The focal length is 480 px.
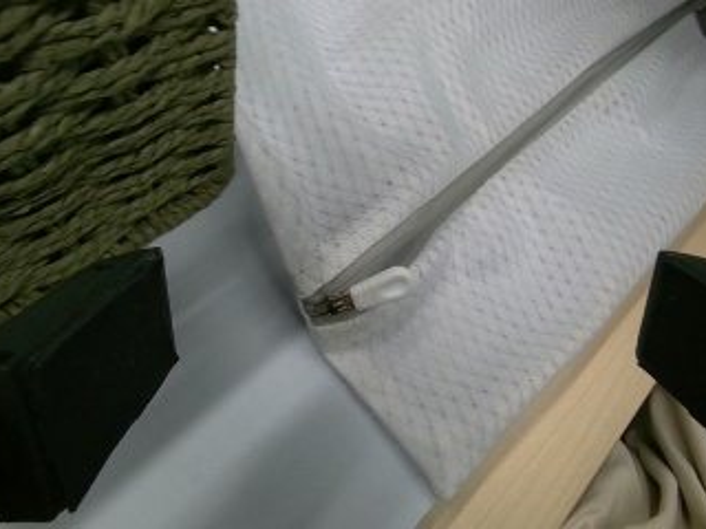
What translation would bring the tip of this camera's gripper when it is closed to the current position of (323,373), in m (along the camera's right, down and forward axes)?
(-0.025, 0.030, 0.047)

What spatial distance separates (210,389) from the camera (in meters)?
0.150

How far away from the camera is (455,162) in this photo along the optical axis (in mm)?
193

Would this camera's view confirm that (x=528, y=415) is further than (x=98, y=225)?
Yes

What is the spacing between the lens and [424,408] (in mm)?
158

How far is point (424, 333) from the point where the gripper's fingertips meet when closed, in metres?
0.062

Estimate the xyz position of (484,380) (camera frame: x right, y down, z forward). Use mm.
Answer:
(46, 41, 165)

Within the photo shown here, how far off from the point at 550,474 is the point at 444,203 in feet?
0.364

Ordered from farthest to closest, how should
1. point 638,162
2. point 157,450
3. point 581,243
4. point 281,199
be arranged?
point 638,162, point 581,243, point 281,199, point 157,450

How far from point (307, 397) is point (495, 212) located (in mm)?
104

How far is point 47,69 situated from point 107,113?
2.0cm

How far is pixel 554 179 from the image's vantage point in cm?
20.7

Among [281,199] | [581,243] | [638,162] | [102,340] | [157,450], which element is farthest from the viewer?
[638,162]

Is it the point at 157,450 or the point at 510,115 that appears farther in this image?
the point at 510,115

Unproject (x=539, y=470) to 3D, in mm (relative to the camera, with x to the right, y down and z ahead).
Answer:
(70, 78, 176)

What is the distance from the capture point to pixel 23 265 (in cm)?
13.3

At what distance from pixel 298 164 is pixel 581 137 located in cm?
14.1

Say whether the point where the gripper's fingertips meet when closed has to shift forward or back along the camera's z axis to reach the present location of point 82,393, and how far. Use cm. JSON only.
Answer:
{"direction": "back", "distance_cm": 4.5}

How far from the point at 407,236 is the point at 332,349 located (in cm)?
5.0

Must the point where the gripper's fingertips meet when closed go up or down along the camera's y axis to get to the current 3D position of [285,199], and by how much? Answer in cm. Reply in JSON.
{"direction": "up", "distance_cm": 2.9}

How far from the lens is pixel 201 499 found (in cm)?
13.8

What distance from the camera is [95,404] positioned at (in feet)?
0.229

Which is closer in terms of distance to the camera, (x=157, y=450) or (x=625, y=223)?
(x=157, y=450)

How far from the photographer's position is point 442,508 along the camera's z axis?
16.4 centimetres

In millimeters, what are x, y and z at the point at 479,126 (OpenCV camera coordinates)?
(56, -60, 207)

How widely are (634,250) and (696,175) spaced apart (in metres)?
0.065

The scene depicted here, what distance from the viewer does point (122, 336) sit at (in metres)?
0.076
